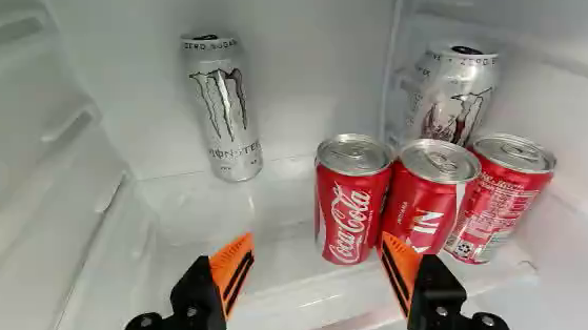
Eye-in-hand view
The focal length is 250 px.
The real-world width of the red can at x=349, y=212 is close to 2.0 inches.
Taking its longest dimension, the red can at x=349, y=212 measures about 4.4 inches.
As far as I can tell, the silver can at x=459, y=101 is 7.8 inches from the camera.
